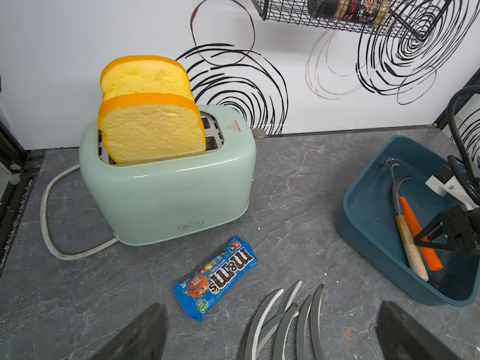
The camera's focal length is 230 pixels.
range to the toaster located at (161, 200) = 30 centimeters
the toaster left-right offset from the gripper axis = left: 14 centimeters
the orange-handled sickle located at (435, 266) sideways correction = right: 30 centimeters
required lateral move for the dark teal storage box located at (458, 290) = right
gripper approach offset of the dark teal storage box = 20 centimeters
the orange-handled sickle located at (435, 266) offset from fingertips along pointing direction = 24 centimeters
